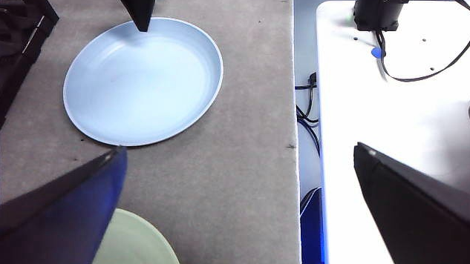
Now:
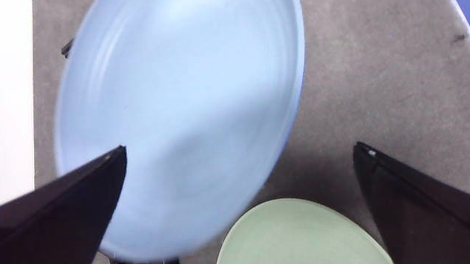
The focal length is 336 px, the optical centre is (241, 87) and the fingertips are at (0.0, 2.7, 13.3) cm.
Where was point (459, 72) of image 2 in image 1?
[283, 167]
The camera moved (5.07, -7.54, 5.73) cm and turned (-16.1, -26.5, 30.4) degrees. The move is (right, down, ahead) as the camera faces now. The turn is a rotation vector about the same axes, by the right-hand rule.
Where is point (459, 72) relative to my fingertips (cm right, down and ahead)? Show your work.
In image 1: (283, 167)
Lens distortion: small
With the camera's turn undone = (283, 167) rotated by (16.1, 26.5, -30.4) degrees = (473, -5)
Disparity in y = -5 - 72 = -77 px
Pixels from centre = -5 - 87 = -92 px
Depth = (focal length * move down - pixels from centre * move ahead) / disparity = (336 * (-7.54) - (-92) * 5.73) / (-77) = (-2533.44 - (-527.16)) / (-77) = -2006.28 / (-77) = 26.1 cm
Right of the camera = (x - centre x) * depth / focal length = (459 - 241) * 26.1 / 336 = 16.9 cm
Down from the camera = (y - centre y) * depth / focal length = (72 - 87) * 26.1 / 336 = -1.2 cm
Offset = (right, down, depth) - fingertips = (16.9, -1.2, 26.1) - (0.0, 2.7, 13.3) = (16.9, -3.9, 12.8) cm
Is that point where the fingertips would close? no
